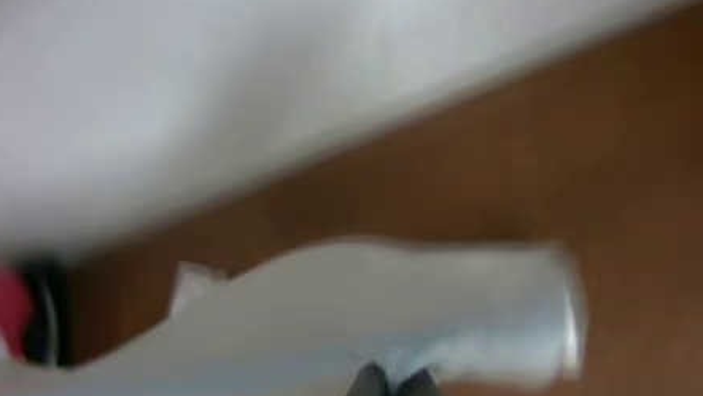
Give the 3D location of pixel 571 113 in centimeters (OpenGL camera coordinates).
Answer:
(24.1, 9.2, -54.7)

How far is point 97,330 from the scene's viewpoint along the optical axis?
0.801m

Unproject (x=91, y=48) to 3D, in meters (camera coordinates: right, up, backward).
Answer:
(-0.245, 0.141, -0.508)

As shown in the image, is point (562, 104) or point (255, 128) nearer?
point (562, 104)

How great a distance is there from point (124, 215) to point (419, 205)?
49.0 centimetres

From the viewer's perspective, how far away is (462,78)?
0.608 m

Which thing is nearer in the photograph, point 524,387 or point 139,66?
point 524,387

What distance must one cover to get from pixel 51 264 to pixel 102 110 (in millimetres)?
395

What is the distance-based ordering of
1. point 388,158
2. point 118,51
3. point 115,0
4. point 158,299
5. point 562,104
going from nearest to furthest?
point 115,0, point 118,51, point 562,104, point 388,158, point 158,299

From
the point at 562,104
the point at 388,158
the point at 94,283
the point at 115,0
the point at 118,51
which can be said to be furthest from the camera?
the point at 94,283

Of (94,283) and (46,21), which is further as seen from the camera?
(94,283)

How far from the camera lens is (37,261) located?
85.5 centimetres

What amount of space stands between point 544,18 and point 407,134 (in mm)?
207

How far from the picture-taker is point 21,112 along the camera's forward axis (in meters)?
0.582

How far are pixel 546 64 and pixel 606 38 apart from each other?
6.9 centimetres

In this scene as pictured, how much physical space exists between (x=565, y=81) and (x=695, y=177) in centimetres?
17.1

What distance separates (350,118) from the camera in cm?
66.2

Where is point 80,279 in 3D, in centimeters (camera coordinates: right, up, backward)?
(-43.3, -13.0, -86.0)

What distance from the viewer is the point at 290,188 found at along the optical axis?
2.323 feet

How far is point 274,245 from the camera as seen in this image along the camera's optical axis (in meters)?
0.690

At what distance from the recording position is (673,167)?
1.569 ft

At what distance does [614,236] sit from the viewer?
486mm

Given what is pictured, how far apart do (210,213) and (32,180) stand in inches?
8.96
